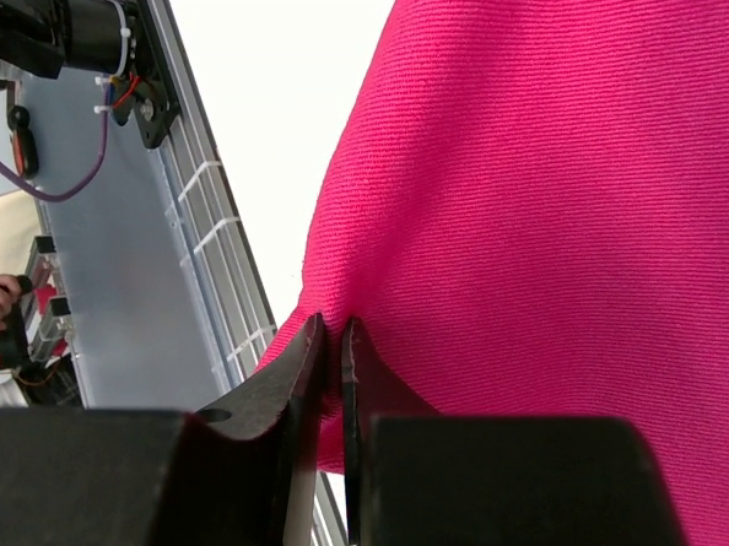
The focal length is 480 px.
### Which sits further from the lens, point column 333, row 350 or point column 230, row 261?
Point column 230, row 261.

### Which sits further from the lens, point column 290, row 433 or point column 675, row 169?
Point column 675, row 169.

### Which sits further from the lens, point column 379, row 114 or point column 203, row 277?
Point column 203, row 277.

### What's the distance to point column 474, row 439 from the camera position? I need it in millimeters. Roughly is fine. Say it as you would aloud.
Thirty-three millimetres.

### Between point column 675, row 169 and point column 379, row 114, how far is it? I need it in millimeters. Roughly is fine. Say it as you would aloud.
Eighty-nine millimetres.

